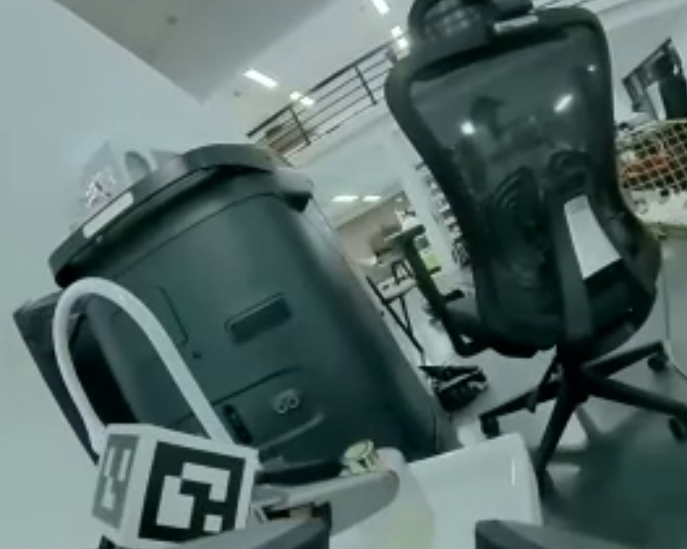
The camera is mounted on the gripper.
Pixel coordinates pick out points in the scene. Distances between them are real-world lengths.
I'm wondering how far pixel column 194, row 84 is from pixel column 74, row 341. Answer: ~583 cm.
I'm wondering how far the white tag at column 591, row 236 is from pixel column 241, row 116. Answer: ~622 cm.
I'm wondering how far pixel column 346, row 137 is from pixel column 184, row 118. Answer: ~272 cm.
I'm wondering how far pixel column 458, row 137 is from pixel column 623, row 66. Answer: ~601 cm.
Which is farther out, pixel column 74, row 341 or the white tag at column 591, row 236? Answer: Pixel column 74, row 341.
